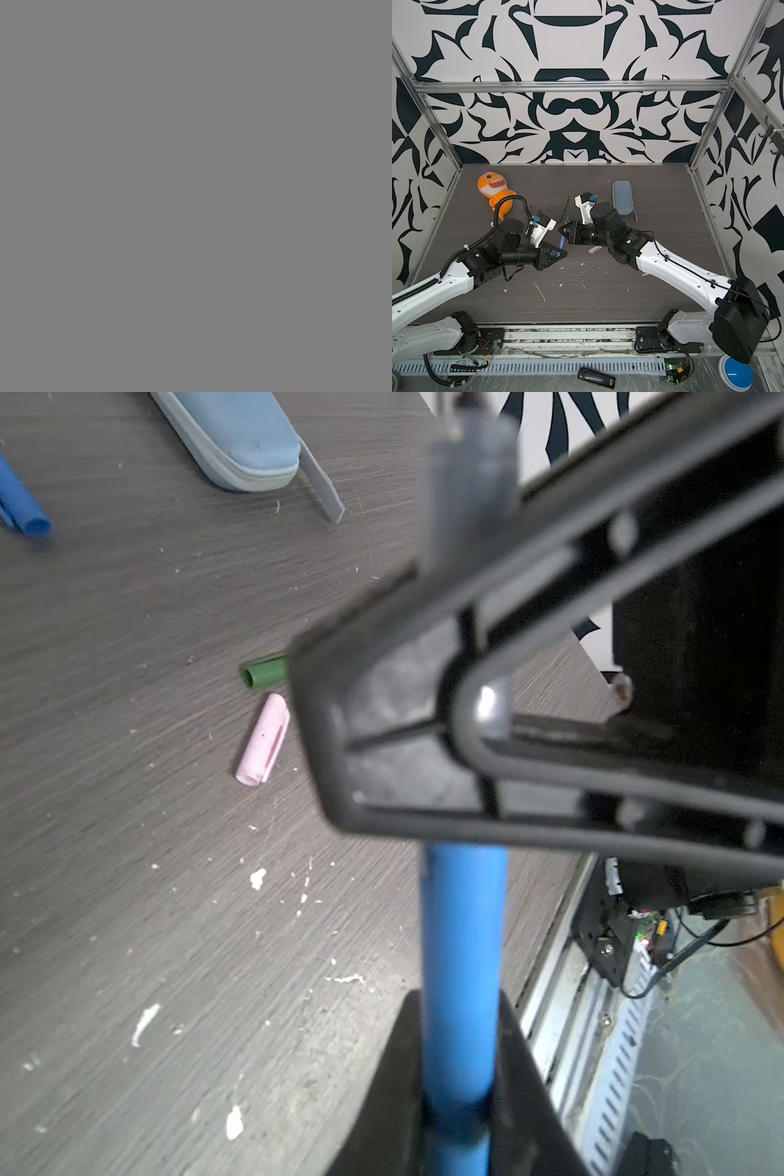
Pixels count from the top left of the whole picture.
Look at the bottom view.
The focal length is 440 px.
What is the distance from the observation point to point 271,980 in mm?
247

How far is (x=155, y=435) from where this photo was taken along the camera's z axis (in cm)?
31.6

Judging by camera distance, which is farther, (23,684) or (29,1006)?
(23,684)

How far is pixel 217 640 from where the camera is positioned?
29.2cm

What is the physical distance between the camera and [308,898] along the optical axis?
270 millimetres

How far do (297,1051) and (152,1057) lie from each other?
66 mm

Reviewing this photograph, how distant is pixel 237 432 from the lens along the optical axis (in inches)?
12.05

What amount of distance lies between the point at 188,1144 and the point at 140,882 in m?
0.110

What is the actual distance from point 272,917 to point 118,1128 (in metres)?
0.095

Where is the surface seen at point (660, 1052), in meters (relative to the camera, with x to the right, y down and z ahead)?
(0.252, 0.236, 0.387)

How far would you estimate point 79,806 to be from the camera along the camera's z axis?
0.230 m

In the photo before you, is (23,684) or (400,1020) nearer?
(400,1020)

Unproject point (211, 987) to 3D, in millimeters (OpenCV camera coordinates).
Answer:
(-86, 93, 233)

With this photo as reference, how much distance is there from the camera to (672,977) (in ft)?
1.418

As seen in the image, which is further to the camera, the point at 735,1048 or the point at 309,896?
the point at 735,1048

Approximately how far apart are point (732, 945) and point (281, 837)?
593 millimetres

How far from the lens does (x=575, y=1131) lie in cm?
31.3

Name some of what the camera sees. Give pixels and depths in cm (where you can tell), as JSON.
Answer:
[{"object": "blue pen", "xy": [463, 968]}, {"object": "green cap", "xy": [264, 671], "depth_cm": 29.2}, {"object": "case", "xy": [227, 439], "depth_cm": 30.3}]
